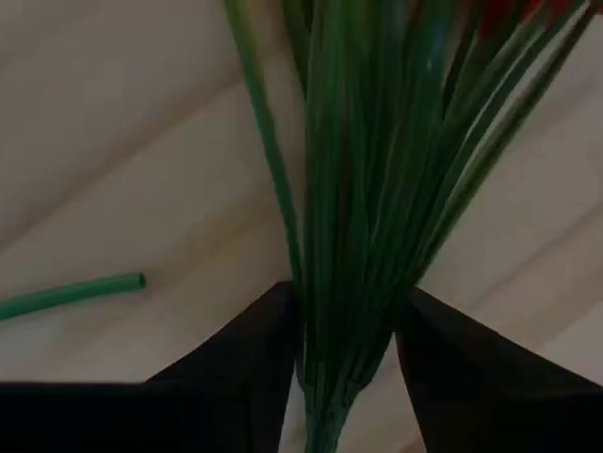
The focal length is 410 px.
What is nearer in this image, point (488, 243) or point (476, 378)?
point (476, 378)

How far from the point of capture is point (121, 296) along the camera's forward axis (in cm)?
9.8

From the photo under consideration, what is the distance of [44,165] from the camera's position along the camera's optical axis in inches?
3.51

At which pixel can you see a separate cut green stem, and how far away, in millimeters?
(21, 308), 95 millimeters

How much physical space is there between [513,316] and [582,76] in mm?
66

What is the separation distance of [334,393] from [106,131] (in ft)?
0.272

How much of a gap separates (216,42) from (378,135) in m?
0.041

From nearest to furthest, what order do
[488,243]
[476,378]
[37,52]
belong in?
1. [476,378]
2. [37,52]
3. [488,243]

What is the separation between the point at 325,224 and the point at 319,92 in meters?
0.030

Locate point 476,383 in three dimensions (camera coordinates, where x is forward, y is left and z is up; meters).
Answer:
(0.062, -0.027, -0.024)

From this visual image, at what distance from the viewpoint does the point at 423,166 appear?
0.096 meters

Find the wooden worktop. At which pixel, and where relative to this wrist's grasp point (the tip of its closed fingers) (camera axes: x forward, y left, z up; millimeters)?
(53, 126), offset (-21, 65, 40)

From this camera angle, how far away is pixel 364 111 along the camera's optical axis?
0.304 feet

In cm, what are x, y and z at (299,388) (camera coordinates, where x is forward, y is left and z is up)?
(11.1, 0.0, -4.4)

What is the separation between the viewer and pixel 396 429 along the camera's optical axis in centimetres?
11.8

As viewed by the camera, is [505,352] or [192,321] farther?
[192,321]

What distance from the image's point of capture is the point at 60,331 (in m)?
0.098

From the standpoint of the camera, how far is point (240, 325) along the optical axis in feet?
0.257

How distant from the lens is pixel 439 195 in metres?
0.099
